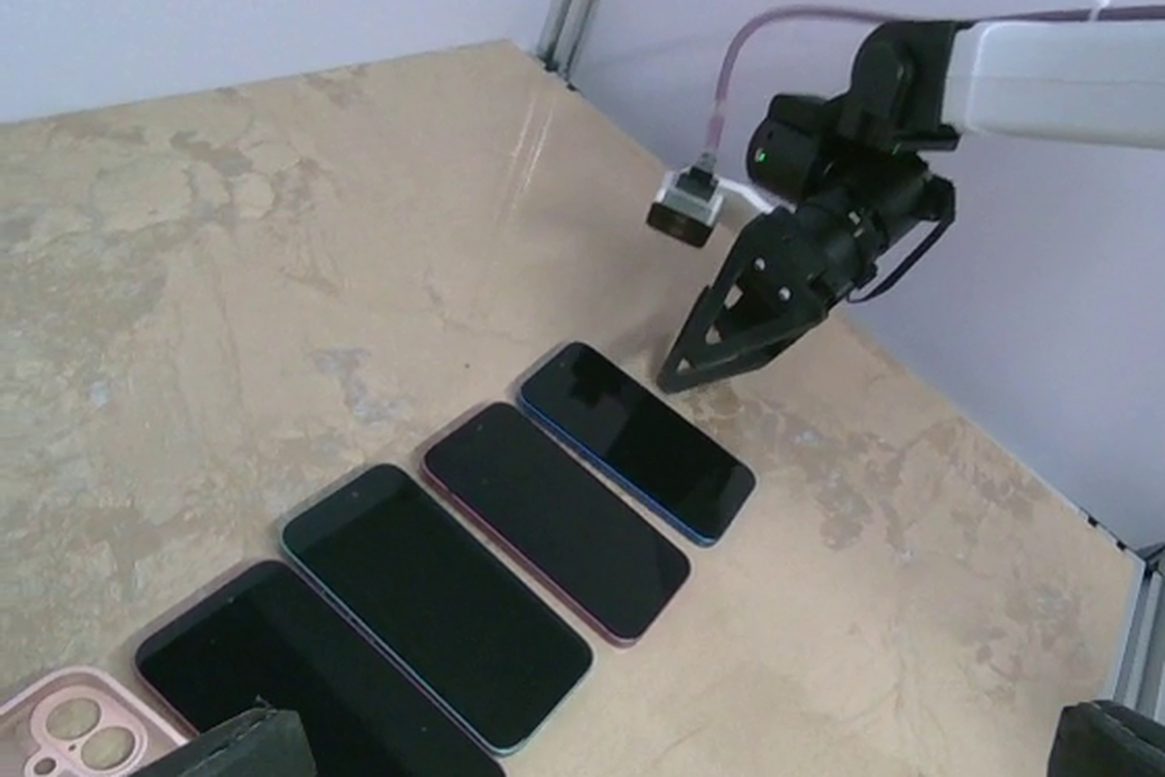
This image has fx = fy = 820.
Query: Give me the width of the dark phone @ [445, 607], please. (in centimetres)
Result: Around 6.9 cm
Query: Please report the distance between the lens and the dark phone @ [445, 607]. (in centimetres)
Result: Around 37.4 cm
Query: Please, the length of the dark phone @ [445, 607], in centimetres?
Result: Around 14.5 cm
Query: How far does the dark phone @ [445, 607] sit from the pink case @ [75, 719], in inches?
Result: Around 5.6 in
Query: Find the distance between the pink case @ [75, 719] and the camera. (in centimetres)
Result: Around 29.4 cm
